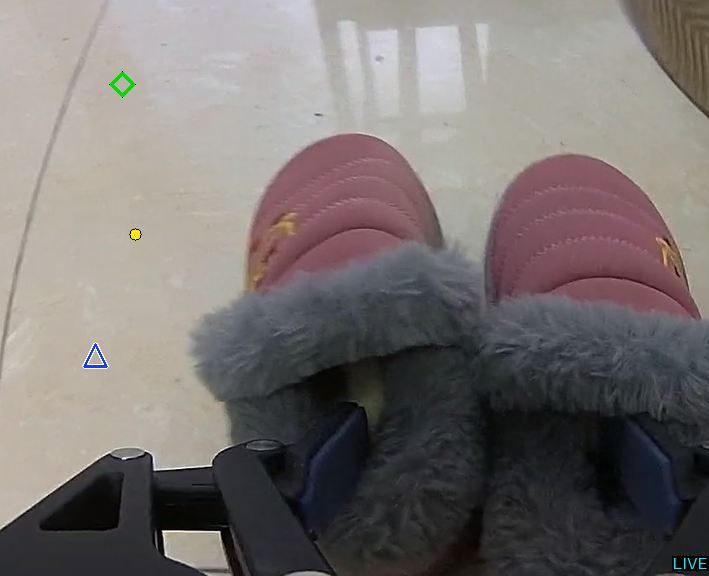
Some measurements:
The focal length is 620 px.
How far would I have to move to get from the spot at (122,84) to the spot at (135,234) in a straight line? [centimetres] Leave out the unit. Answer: 11.8
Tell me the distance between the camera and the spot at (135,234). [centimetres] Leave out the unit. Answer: 31.5
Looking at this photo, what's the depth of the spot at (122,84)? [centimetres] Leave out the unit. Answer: 36.8
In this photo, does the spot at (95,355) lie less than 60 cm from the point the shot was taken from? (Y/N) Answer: Y.
